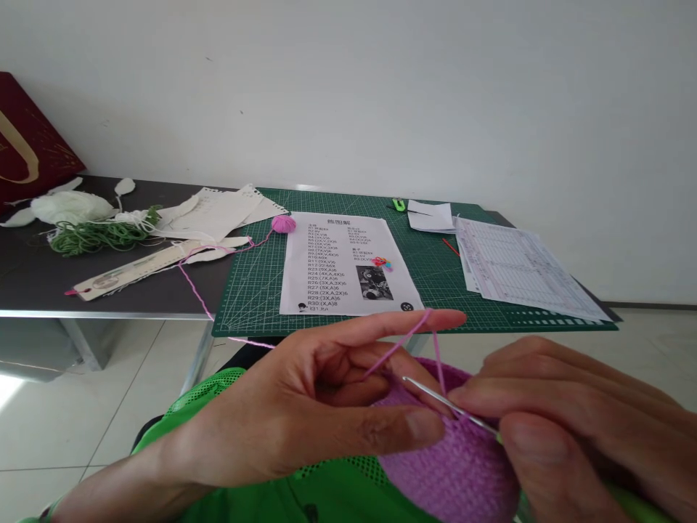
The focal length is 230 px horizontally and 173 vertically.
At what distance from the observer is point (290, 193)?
1.727ft

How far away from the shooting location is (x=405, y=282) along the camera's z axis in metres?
0.391

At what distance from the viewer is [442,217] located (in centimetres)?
56.4

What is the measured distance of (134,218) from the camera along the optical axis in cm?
31.3

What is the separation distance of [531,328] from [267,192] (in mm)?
583

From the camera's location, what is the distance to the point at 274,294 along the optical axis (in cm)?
31.4

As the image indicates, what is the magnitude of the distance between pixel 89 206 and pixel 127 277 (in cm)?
16.6

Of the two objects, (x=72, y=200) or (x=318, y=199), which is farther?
(x=318, y=199)

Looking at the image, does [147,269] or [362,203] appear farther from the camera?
[362,203]

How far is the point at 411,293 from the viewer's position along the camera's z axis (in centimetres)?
37.4

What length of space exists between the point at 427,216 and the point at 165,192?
576 millimetres

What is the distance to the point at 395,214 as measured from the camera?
0.550m

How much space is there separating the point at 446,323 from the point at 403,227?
1.387 ft

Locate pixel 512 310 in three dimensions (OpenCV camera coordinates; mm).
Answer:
(253, 101, 398)

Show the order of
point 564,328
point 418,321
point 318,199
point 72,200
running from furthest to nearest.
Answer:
1. point 318,199
2. point 564,328
3. point 72,200
4. point 418,321

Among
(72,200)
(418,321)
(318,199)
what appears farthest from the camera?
(318,199)

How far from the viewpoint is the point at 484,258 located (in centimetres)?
48.7

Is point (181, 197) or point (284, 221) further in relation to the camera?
point (181, 197)

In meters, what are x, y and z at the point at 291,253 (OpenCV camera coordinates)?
(-0.098, -0.018, 0.379)

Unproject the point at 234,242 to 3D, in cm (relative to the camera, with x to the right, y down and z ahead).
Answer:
(-18.8, -4.2, 35.7)

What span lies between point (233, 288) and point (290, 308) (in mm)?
89

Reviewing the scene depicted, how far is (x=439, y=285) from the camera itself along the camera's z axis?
15.84 inches

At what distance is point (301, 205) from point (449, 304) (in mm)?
378
